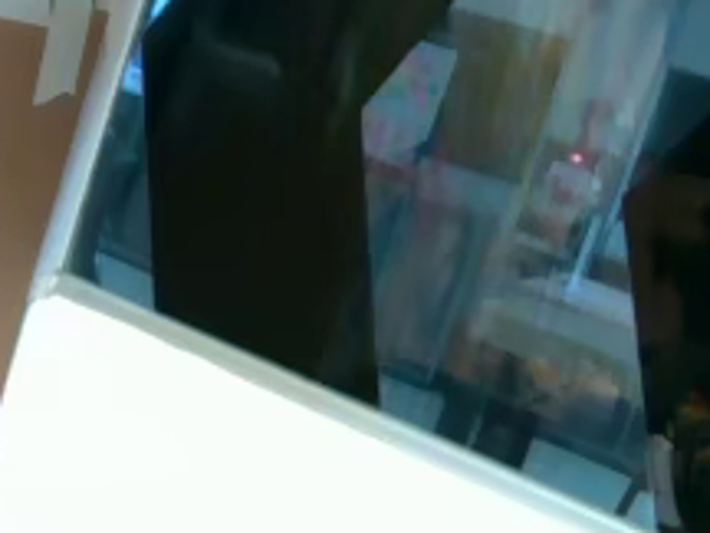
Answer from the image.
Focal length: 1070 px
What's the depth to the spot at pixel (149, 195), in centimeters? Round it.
90 cm.
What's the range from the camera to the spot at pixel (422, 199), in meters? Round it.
0.83 m.
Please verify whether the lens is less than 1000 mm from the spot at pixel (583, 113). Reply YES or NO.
YES.
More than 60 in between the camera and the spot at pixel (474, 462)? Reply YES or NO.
NO.
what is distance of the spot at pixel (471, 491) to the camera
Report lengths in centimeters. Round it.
79 cm.
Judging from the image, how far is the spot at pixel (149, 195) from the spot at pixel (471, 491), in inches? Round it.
14 in.
